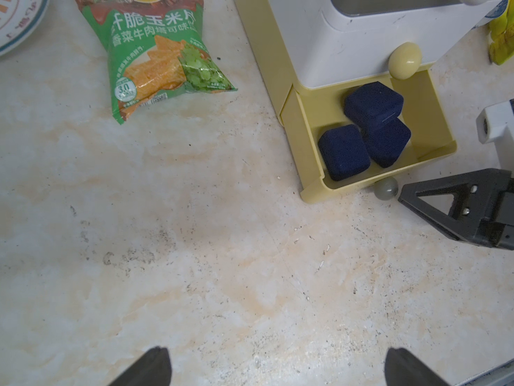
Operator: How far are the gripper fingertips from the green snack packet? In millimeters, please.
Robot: 281 millimeters from the fingertips.
